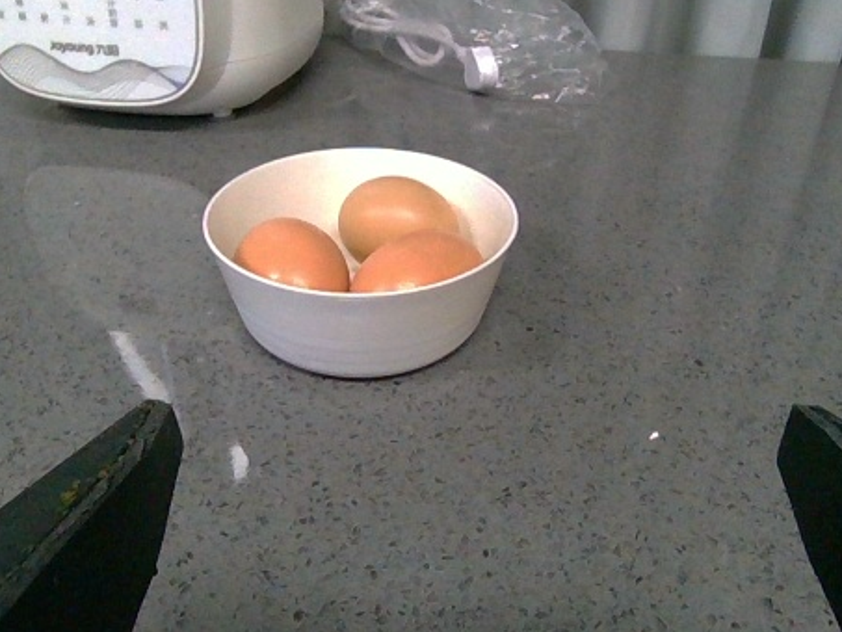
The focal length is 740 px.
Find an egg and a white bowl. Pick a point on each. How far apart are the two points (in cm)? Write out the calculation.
Egg: at (287, 250), depth ~ 27.1 cm
White bowl: at (337, 333), depth ~ 25.1 cm
Difference across the image ~ 3.5 cm
Depth difference = 27.1 - 25.1 = 2.0 cm
Straight-line distance = sqrt(difference across the image**2 + depth difference**2) = sqrt(3.5**2 + 2.0**2) = 4.0 cm
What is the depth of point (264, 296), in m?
0.249
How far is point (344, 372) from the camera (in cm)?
26.6
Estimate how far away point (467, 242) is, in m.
0.286
